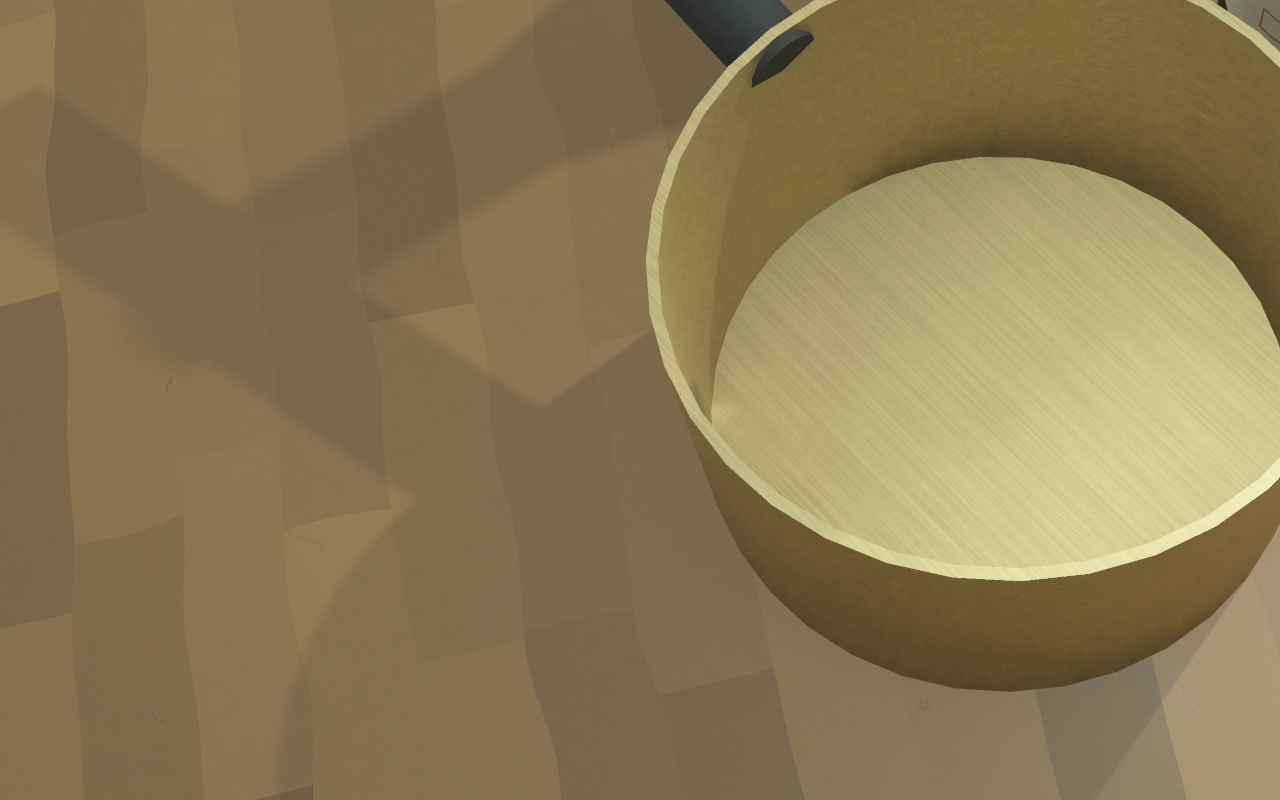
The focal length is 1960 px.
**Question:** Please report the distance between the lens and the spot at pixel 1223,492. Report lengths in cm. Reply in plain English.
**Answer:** The z-distance from the camera to the spot at pixel 1223,492 is 52.5cm.

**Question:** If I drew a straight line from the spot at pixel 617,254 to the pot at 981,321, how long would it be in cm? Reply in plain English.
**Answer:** The distance separating the spot at pixel 617,254 and the pot at 981,321 is roughly 11.1cm.

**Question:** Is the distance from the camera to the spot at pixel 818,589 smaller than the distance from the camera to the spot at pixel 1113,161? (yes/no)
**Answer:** Yes

